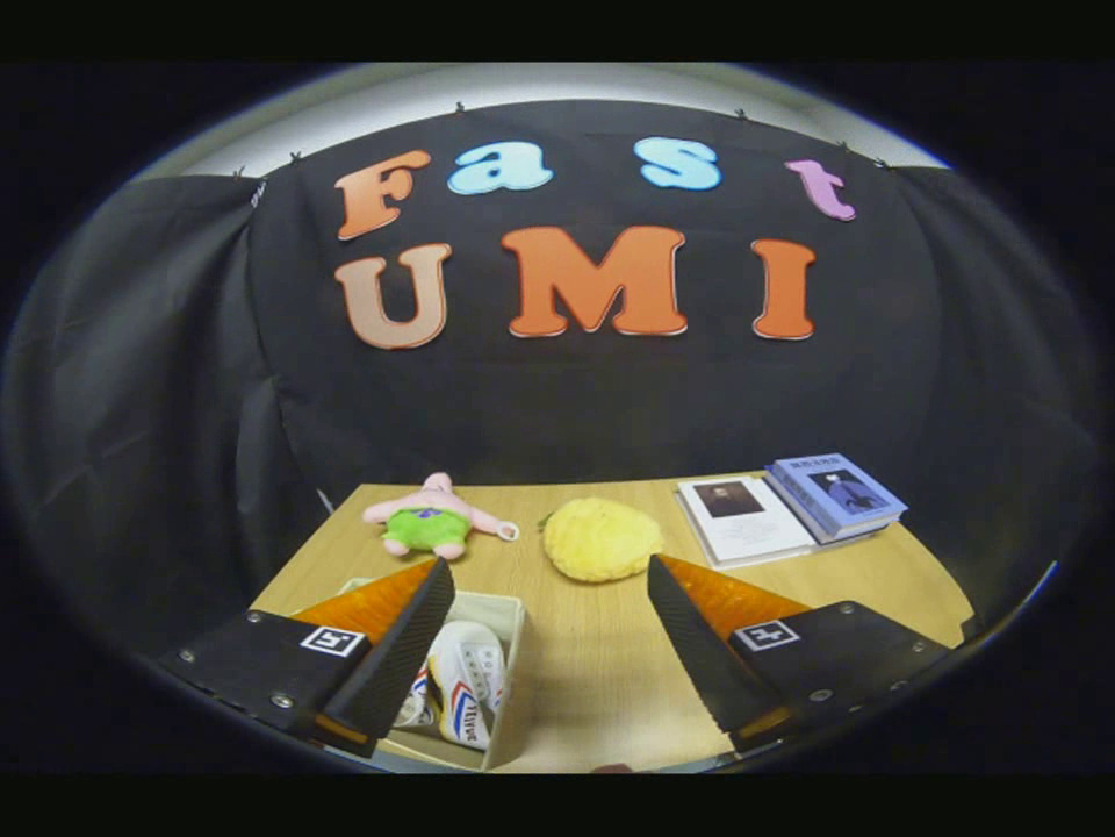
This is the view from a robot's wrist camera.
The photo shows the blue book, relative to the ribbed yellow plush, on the right.
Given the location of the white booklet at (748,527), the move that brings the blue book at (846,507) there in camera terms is 18.0 cm left, 3.6 cm down and 6.5 cm forward.
